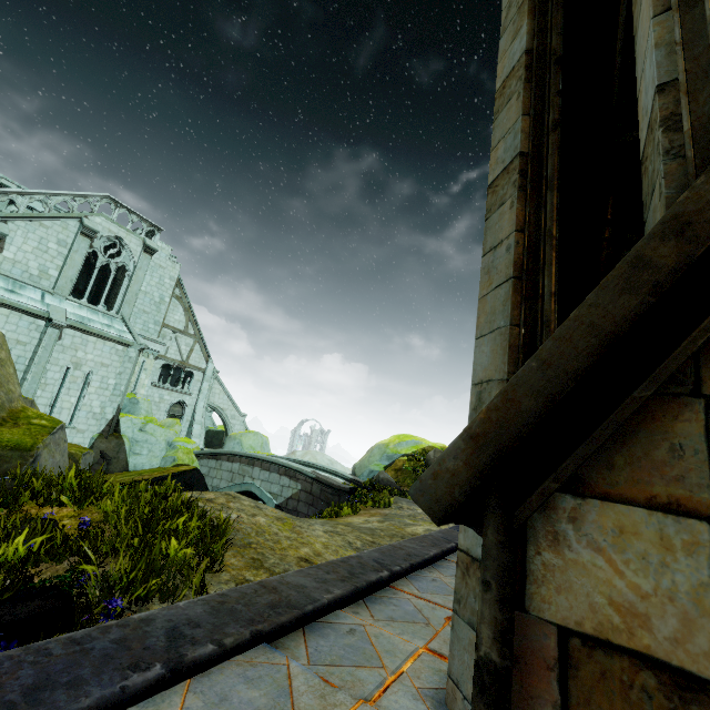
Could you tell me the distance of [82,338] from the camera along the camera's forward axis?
18891 mm

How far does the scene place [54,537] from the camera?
141 inches

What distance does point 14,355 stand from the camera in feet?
54.5

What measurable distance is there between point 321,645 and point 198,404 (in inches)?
1149

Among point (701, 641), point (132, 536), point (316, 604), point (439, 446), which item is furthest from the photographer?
point (439, 446)

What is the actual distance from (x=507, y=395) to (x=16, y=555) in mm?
4471

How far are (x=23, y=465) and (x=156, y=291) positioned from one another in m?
22.0

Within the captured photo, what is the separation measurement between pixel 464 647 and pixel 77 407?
22.5m

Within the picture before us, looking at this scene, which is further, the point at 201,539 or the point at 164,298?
the point at 164,298

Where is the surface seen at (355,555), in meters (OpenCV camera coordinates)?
(0.01, 2.79, 4.94)

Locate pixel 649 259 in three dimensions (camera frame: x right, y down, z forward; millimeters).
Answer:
(776, -253, 935)

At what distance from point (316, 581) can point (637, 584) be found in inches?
142

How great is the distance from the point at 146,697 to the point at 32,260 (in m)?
23.0

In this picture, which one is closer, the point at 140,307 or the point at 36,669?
the point at 36,669

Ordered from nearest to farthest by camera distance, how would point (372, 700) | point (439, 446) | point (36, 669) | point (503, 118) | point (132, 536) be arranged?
point (36, 669) → point (372, 700) → point (503, 118) → point (132, 536) → point (439, 446)

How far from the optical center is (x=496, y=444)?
0.98 meters

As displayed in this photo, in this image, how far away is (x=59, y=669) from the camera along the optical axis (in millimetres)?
1887

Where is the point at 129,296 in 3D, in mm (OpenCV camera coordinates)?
(-13623, -3515, 21422)

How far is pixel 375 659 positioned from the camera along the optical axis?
2713mm

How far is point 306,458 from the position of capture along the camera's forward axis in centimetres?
6003

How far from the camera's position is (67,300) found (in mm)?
18812

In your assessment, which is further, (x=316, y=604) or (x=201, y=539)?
(x=201, y=539)

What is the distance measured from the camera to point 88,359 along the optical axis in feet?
62.6
